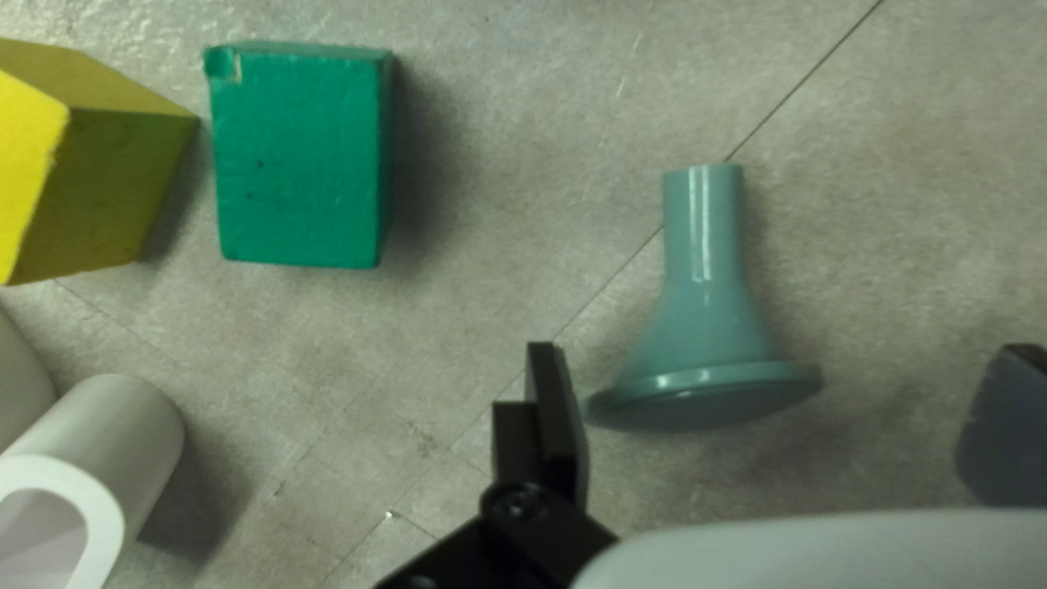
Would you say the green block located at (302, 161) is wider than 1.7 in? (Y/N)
N

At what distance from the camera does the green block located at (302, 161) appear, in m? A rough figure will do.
0.14

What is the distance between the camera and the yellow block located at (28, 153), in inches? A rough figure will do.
5

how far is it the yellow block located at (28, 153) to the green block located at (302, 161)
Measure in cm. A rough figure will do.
5

